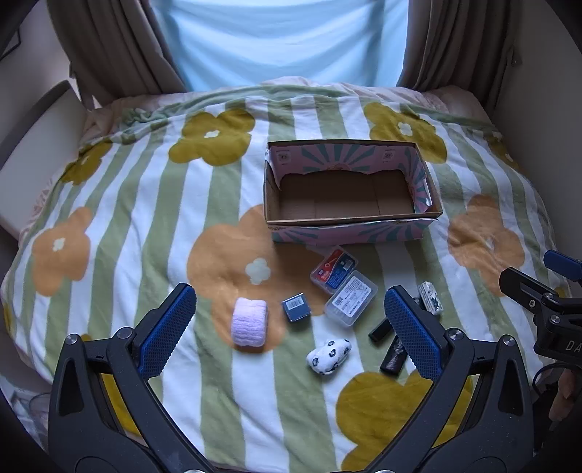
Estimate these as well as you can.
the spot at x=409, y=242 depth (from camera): 16.0 in
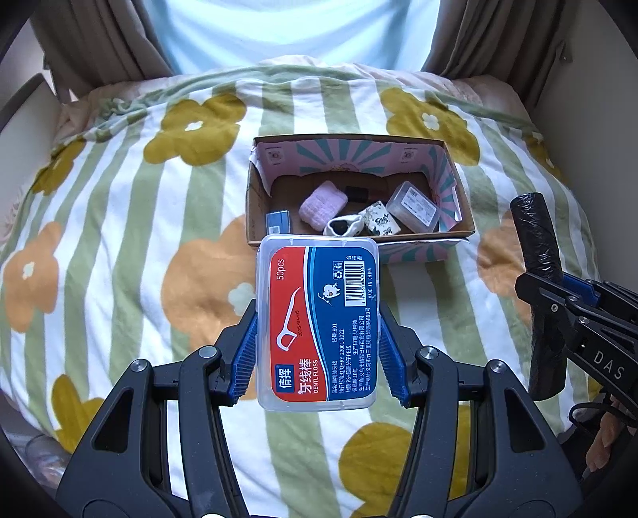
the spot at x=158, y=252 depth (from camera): 14.2 in
